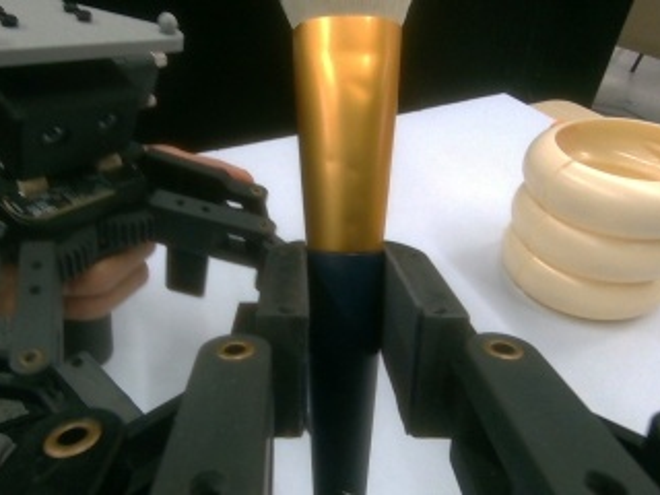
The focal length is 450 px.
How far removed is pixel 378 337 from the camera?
92 mm

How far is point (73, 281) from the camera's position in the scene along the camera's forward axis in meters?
0.166

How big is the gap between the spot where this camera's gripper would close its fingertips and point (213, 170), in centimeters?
9.1

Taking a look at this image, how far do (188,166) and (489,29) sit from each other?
1.048 meters

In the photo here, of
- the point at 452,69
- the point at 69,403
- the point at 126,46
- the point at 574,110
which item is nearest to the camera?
the point at 69,403

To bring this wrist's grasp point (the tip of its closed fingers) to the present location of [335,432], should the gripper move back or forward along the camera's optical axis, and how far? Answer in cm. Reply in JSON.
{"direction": "back", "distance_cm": 2.0}

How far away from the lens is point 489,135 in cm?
49.2

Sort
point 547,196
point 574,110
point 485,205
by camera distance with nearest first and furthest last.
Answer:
point 547,196
point 485,205
point 574,110

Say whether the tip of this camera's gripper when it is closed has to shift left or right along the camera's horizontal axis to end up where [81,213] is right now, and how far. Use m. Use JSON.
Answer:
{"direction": "left", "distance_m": 0.085}

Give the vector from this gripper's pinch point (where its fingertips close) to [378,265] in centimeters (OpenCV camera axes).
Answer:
(0.8, -0.3, -2.4)

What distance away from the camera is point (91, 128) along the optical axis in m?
0.146

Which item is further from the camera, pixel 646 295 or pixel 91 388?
pixel 646 295

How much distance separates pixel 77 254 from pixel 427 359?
127 mm

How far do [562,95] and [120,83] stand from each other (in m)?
1.313

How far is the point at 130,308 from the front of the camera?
0.306 metres

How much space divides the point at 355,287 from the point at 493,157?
413 millimetres

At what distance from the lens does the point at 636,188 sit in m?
0.235

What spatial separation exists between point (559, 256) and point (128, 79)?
0.248m

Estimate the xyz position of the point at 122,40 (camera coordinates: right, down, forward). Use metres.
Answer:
(-0.064, -0.064, 0.134)

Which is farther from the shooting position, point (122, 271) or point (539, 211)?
point (539, 211)

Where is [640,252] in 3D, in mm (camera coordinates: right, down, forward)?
(167, 3, 252)

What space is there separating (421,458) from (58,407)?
0.582 ft

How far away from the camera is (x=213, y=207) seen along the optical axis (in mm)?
168

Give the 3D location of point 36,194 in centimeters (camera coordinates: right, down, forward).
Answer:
(-9.8, -1.8, 14.2)

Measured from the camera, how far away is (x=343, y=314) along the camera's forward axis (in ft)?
0.289

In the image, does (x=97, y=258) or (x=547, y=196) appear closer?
(x=97, y=258)

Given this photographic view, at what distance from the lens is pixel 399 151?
46.8 centimetres
